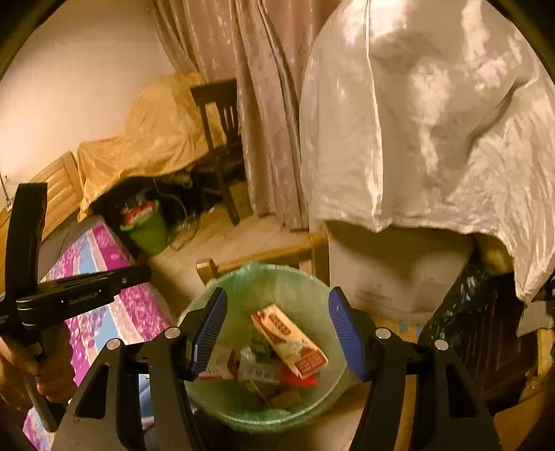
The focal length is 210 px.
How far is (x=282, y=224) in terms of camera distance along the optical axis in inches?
56.36

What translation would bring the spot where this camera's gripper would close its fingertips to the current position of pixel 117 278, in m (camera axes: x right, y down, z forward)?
(-0.138, -0.001, 0.014)

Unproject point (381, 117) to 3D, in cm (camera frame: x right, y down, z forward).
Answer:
(16.7, -19.0, 27.1)

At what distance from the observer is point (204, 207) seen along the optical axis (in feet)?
5.739

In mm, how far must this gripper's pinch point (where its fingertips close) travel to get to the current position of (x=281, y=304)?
283

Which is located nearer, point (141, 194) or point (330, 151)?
point (330, 151)

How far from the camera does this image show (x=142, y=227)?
4.104 feet

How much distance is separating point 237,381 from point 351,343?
329 mm

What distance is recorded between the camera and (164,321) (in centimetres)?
34.2

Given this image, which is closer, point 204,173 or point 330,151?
point 330,151

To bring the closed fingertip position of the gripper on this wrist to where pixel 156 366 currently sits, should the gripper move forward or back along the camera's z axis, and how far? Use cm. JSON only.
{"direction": "back", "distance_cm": 6.8}

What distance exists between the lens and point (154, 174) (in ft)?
3.987

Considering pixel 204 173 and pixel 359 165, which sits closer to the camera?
pixel 359 165

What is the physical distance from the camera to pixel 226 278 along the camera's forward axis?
0.350 m

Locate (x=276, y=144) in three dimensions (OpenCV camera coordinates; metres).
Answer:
(-0.005, -0.507, 1.101)

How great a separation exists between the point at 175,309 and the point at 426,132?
4.060ft

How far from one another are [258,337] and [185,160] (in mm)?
1313

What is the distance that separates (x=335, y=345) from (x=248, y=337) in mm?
181

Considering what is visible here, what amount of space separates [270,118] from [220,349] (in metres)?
1.097

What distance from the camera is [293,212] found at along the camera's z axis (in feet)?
4.217

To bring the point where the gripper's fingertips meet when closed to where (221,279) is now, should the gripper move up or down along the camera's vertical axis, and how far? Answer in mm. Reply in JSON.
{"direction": "down", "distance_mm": 37}

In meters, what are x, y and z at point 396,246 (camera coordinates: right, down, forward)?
(0.344, 0.030, 0.544)

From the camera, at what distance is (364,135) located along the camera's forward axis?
30.8cm

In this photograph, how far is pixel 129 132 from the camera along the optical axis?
1.324 metres

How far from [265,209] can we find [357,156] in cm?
119.0

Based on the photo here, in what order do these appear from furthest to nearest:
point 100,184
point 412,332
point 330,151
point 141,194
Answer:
1. point 141,194
2. point 100,184
3. point 412,332
4. point 330,151

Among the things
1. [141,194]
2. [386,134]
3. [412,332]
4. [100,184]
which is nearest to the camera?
[386,134]
